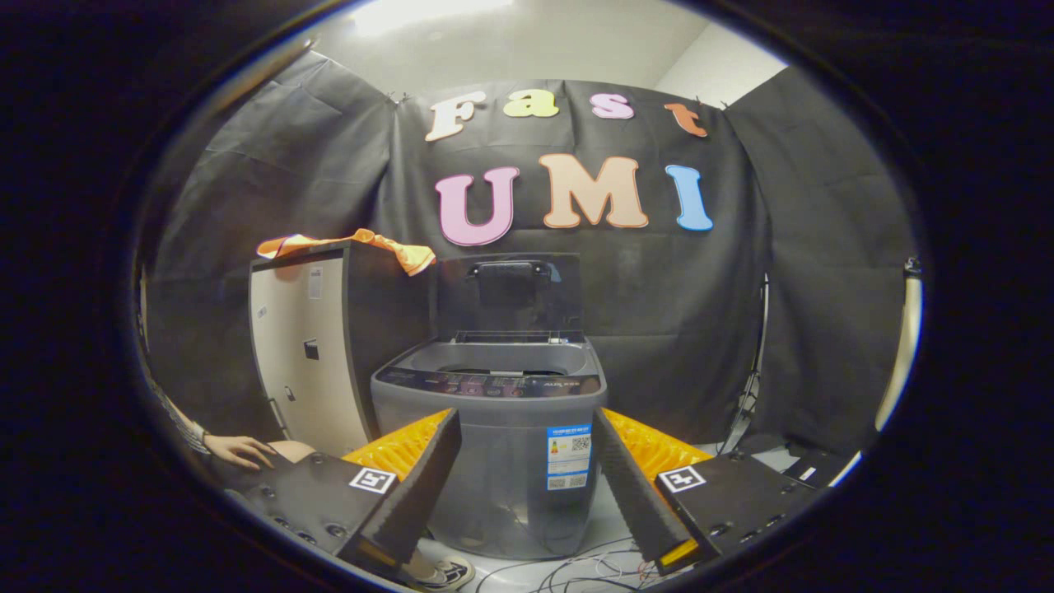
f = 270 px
longest side of the washing machine lid (cm) = 34.9
depth to the washing machine lid (cm) = 61.9
